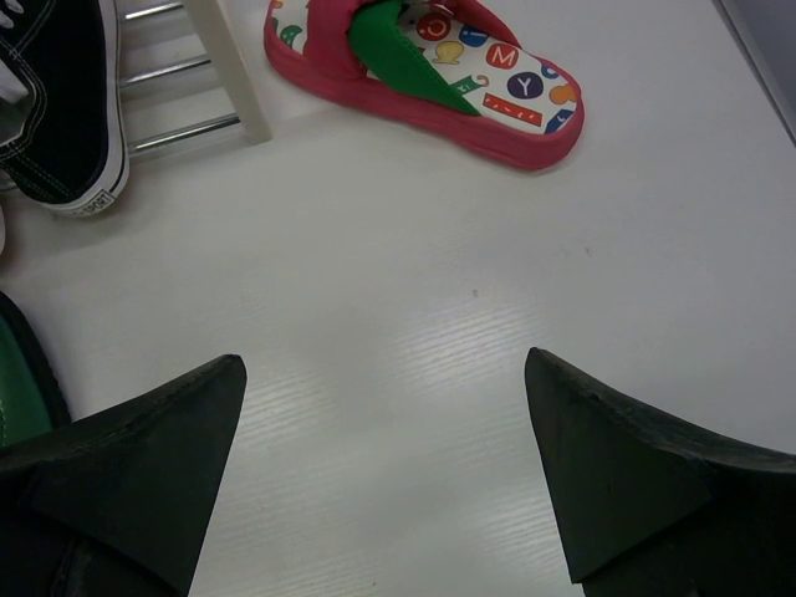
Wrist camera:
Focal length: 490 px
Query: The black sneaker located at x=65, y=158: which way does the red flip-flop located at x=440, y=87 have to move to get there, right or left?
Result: left
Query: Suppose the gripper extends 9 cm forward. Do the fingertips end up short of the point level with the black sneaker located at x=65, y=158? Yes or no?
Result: yes
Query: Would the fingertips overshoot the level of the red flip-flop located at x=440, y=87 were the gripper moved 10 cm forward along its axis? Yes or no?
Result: no
